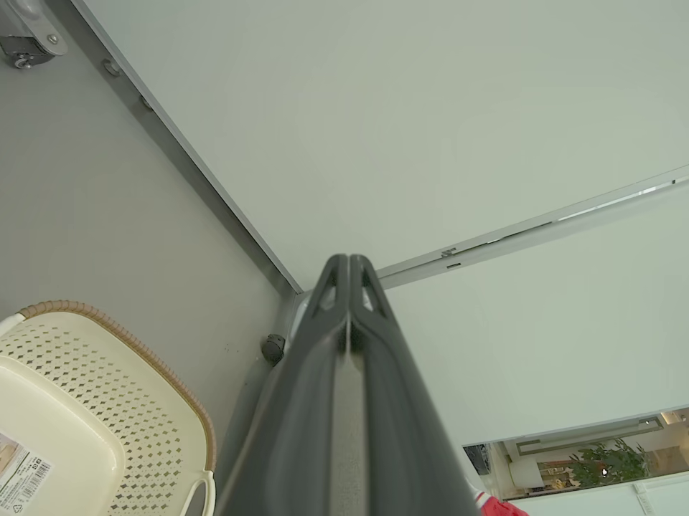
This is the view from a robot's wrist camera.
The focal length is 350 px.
is the surface at (217, 307) further away than 40 cm from cam
Return JSON.
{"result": true}
The surface at (21, 276) or the surface at (415, 313): which one is farther away from the camera? Return JSON.
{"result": "surface at (415, 313)"}
What's the distance to the surface at (239, 360) from the camera position? (in centimeters) Return JSON.
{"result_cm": 78.0}
Need depth of the surface at (585, 398) from the camera. (in centimeters) Return JSON.
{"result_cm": 123.9}
What distance is the surface at (128, 36) from the camera at? (in centimeters) Return JSON.
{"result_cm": 59.9}
